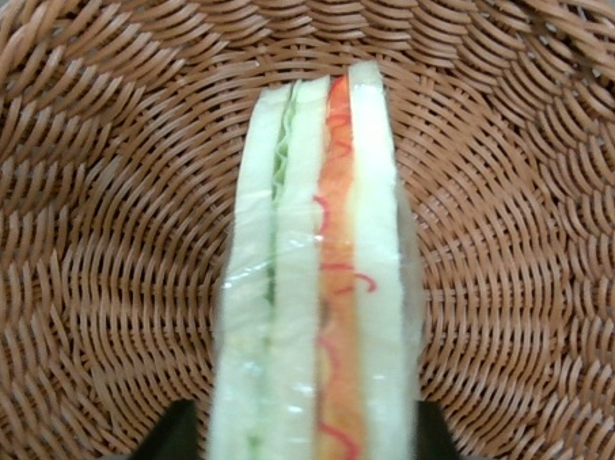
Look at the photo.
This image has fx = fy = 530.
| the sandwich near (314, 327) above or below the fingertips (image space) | above |
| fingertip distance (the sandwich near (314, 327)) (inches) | 1.7 |
